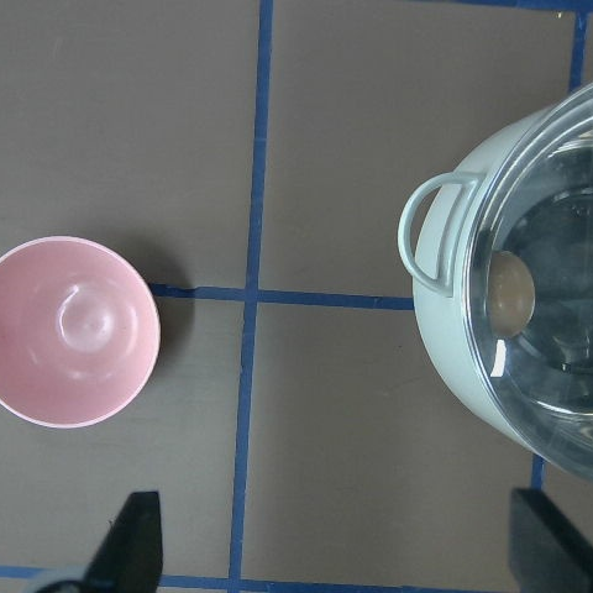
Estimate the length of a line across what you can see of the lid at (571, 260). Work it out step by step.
Actual size ≈ 21.5 cm
Opposite edges: (571, 96), (571, 470)
Apparent size = 470 - 96 = 374 px
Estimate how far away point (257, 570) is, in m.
0.467
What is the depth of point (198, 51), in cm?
44.1
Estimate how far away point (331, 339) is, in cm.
45.6
